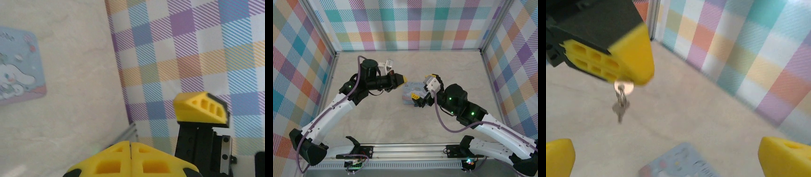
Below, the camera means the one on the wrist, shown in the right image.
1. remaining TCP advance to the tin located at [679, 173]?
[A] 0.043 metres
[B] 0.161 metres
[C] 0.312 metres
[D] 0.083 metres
B
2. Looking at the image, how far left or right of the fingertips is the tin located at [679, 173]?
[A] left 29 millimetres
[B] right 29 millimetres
B
